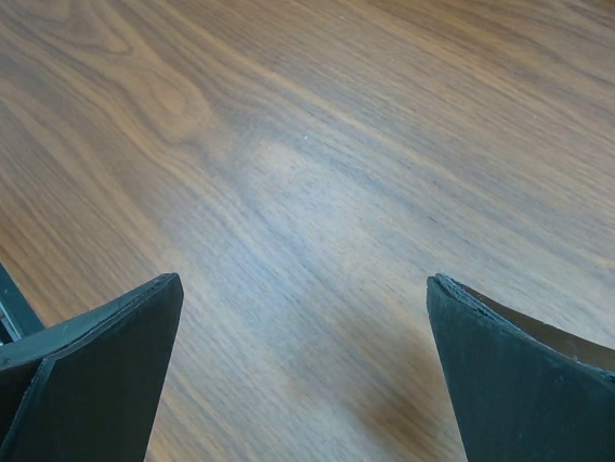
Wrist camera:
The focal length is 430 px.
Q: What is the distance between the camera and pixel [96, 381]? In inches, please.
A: Approximately 3.6in
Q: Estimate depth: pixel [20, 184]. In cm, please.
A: Approximately 32.6cm
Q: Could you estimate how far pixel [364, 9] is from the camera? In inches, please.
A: Approximately 11.4in
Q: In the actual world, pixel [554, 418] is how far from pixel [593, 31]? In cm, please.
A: Approximately 25.8cm
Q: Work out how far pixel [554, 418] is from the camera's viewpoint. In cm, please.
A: Approximately 7.3cm
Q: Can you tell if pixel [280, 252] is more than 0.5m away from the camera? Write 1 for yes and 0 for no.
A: 0
